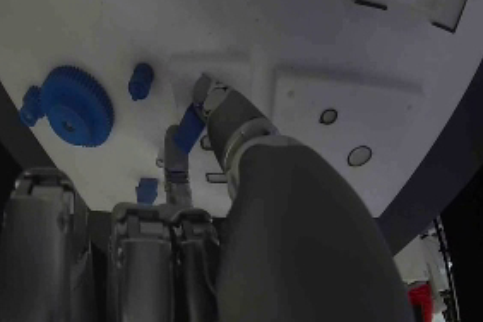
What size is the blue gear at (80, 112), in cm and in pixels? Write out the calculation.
Physical span ≈ 6.0 cm
Edges: (52, 70), (101, 143)
Apparent span = √((101 − 52)² + (143 − 70)²) = 88 px
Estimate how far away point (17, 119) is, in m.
0.174
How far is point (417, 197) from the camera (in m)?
0.224
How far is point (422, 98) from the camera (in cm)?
12.6
